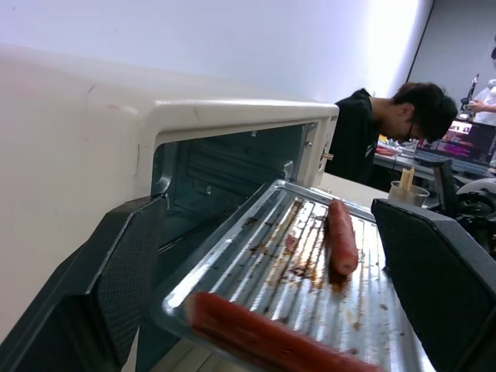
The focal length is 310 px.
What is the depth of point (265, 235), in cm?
27.9
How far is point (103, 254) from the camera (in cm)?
6.3
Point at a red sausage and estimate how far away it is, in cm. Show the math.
Pixel: (339, 226)
Endpoints: (330, 238), (354, 235)
Apparent span = √((354 − 330)² + (238 − 235)²) = 24 px
Real span ≈ 2.2 cm
Depth = focal length × real span ÷ apparent span = 310 × 2.2 ÷ 24 = 28.4 cm
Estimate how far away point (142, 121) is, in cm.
11.0
